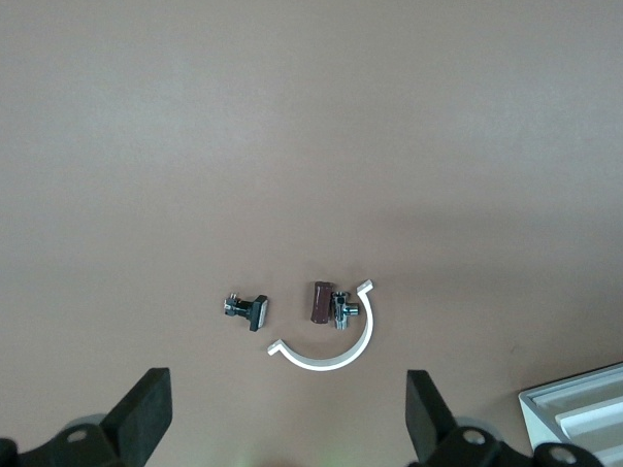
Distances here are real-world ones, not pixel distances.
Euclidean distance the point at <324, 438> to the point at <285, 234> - 365 mm.
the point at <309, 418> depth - 675 mm.
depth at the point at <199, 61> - 576 mm.
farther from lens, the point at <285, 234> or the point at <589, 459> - The point at <285, 234>.
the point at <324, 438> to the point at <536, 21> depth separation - 118 mm.
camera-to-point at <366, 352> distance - 653 mm.
